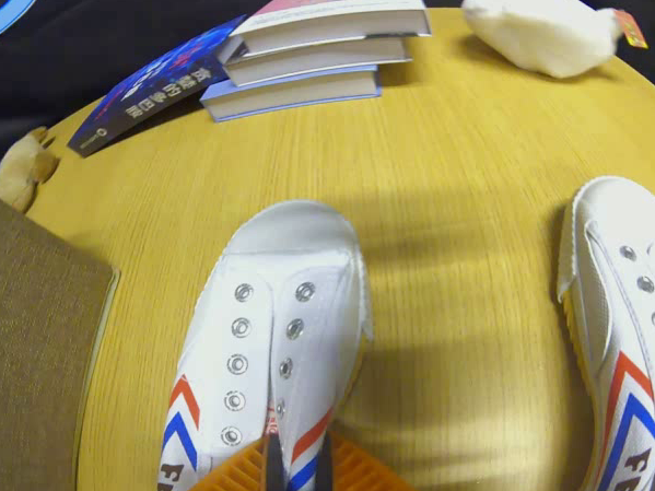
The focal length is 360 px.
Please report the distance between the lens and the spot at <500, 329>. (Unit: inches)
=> about 6.2 inches
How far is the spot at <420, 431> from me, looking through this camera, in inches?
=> about 5.4 inches
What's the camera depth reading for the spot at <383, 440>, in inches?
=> about 5.5 inches
